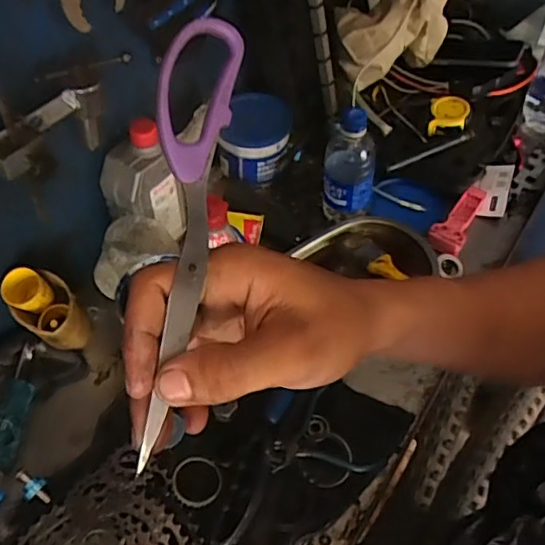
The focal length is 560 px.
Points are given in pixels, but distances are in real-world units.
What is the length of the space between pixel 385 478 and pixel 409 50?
615mm

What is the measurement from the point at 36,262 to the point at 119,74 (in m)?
0.217

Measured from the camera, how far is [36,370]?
0.615 meters

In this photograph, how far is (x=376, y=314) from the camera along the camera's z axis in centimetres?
29.3

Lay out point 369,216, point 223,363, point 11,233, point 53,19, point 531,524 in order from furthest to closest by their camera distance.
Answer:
point 369,216 → point 11,233 → point 53,19 → point 531,524 → point 223,363

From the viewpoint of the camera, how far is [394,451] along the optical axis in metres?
0.568

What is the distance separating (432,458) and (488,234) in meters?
0.311

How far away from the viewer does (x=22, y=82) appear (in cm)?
49.1

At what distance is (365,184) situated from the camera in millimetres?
698

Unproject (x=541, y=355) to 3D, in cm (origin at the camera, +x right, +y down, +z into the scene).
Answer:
(17.9, 5.5, 37.2)

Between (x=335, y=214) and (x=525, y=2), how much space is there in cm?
48.8

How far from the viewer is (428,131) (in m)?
0.783

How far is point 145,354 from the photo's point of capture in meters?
0.240

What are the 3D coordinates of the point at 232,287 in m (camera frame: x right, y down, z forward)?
(-0.018, 0.007, 0.257)

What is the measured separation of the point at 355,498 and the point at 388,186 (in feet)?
1.407

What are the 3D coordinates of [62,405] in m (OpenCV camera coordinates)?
(-0.228, 0.144, 0.606)

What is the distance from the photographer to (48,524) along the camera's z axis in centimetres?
52.0

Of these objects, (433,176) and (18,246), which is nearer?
(18,246)

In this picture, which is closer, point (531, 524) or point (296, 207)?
point (531, 524)

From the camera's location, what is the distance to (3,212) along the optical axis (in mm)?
550

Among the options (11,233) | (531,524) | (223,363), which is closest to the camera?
(223,363)

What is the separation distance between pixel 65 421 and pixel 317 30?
55.9 cm

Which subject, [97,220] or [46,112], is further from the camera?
[97,220]
